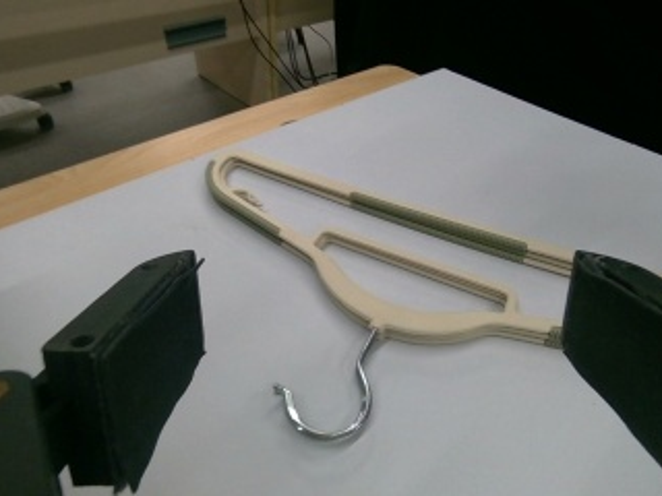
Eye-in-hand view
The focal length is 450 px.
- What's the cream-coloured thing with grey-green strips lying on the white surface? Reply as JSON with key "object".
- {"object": "clothes hanger"}
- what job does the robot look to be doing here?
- probably picking up a clothes hanger
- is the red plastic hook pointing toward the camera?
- it's toward the camera, but silver metal, not red plastic
- Need depth of pixel <603, 422> from the camera.
- ~25 cm.
- What's the z-distance of the hook @ <365, 399> from the camera?
- ~26 cm.
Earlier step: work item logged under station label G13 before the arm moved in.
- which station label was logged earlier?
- G13
